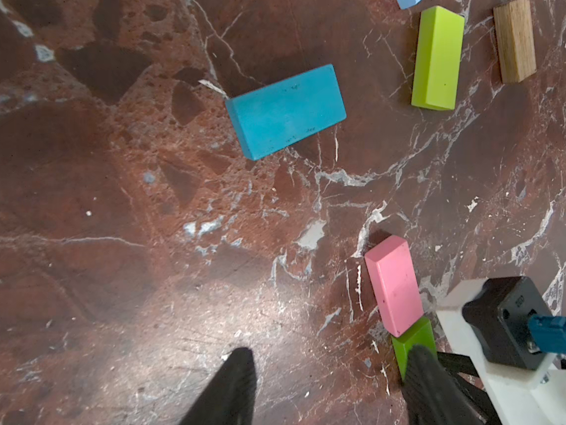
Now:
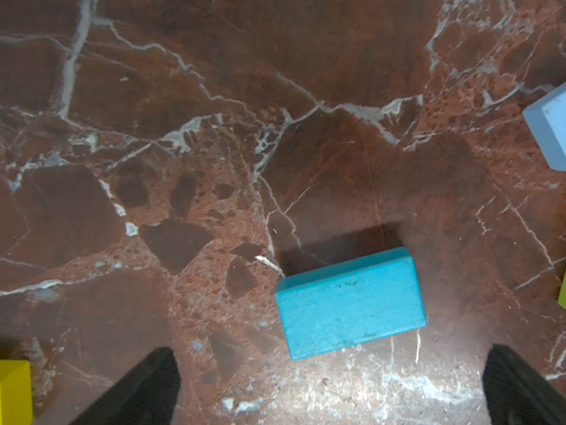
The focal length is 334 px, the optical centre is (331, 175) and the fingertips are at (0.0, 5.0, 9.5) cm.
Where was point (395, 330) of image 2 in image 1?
[327, 123]
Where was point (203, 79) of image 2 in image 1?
out of view
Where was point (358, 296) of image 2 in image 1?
[300, 97]
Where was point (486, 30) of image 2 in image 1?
out of view
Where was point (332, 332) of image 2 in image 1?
[283, 129]
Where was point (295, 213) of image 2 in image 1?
[231, 38]
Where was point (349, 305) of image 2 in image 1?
[293, 105]
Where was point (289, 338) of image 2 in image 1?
[248, 141]
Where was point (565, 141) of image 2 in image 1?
out of view
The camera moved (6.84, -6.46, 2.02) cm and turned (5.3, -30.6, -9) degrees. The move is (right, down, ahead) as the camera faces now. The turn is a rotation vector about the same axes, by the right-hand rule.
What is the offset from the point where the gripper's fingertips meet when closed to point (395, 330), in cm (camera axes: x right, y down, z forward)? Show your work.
Match in image 1: (327, 123)
Lens distortion: small, but non-square pixels can throw off triangulation
Depth by eye ≈ 14.2 cm
Right of the camera ≈ 2.7 cm
Down from the camera ≈ 6.2 cm
From the fingertips = (right, down, depth) − fingertips = (2.7, 6.2, 14.2) − (0.0, 5.0, 9.5) = (2.7, 1.2, 4.7) cm
Between the fingers? no
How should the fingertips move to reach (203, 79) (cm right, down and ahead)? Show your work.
Match in image 1: out of view, so can't triangulate
Depth by eye ≈ 14.7 cm
Right of the camera ≈ -5.7 cm
Down from the camera ≈ -4.0 cm
From the fingertips = (right, down, depth) − fingertips = (-5.7, -4.0, 14.7) − (0.0, 5.0, 9.5) = (-5.7, -9.0, 5.2) cm
Between the fingers? no
